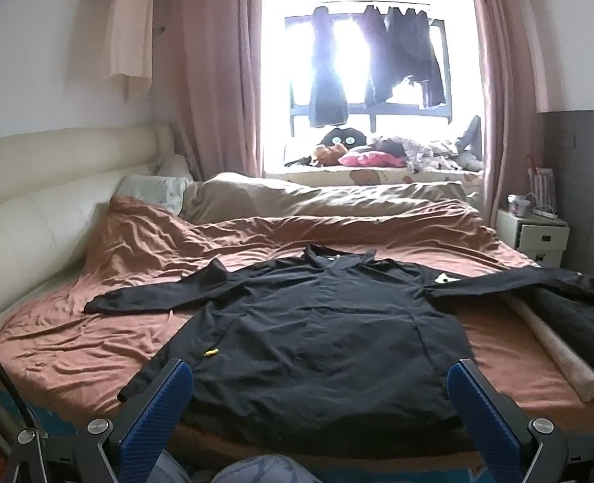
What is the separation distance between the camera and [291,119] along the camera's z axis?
2714 mm

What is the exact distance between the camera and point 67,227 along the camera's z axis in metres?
1.00

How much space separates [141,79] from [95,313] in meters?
1.53

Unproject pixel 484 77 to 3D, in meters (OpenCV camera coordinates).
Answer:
(1.172, -1.103, 1.478)

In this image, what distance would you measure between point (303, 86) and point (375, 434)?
9.208 ft

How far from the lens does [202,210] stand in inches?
55.66

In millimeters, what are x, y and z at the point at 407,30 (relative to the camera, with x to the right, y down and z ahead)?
(784, -1632, 1786)

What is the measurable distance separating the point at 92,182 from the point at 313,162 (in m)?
1.54

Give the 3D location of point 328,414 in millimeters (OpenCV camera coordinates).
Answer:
(38, 219, 341)

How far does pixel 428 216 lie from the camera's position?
42.65 inches

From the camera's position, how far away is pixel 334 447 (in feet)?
0.99

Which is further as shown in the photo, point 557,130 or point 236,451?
point 557,130

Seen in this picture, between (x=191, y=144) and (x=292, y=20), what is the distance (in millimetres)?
1598

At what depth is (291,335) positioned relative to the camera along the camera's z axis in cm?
53.0

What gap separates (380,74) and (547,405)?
2250 mm

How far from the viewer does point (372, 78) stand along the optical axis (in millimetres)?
1989

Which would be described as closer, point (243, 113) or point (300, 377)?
point (300, 377)

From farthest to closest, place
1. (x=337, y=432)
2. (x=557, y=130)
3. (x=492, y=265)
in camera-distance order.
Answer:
(x=557, y=130), (x=492, y=265), (x=337, y=432)

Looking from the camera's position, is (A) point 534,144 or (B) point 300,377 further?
(A) point 534,144

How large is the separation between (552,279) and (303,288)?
1.896 ft

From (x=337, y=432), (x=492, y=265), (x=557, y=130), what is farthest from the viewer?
(x=557, y=130)

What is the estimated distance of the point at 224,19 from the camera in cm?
159.6

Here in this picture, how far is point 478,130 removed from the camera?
195.5cm
